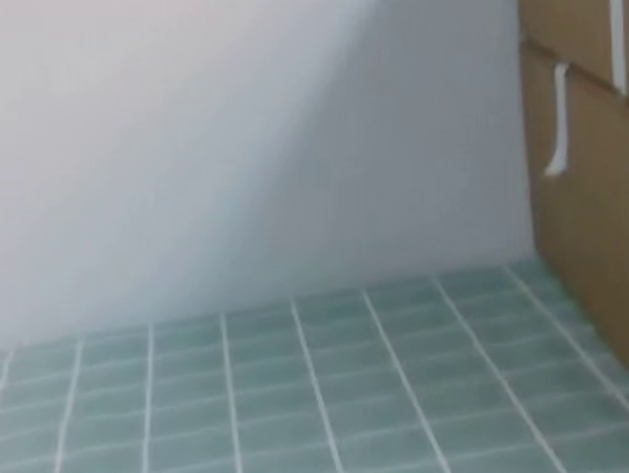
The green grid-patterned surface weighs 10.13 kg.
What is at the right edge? A brown panel with white strips.
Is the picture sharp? No, it's rather blurry.
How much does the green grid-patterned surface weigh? It weighs 10.13 kg.
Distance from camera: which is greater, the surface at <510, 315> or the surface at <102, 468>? The surface at <510, 315>
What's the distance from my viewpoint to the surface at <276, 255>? Around 30.9 in
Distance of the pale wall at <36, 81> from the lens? Around 29.0 in
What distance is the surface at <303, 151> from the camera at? Around 30.2 in
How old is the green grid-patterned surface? I can't tell its age from the photo.
